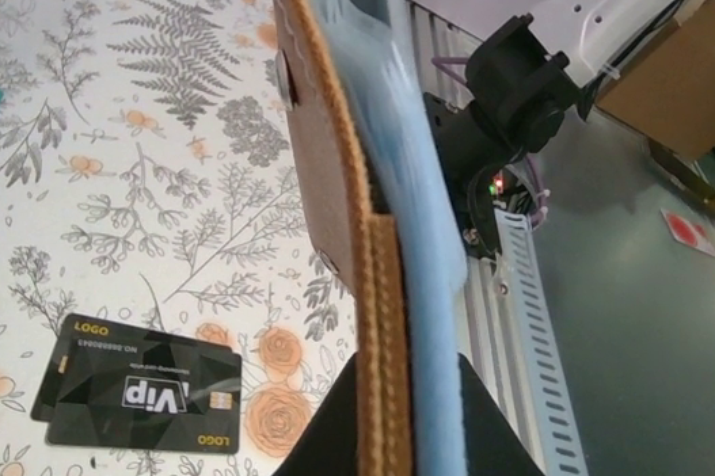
Horizontal move in the image needed to bring the black card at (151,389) to the brown cover at (352,231): right.
the brown cover at (352,231) is the destination; in depth from the camera, the black card goes closer
Considering only the image's vertical axis, the way the brown cover at (352,231) lies from the black card is up.
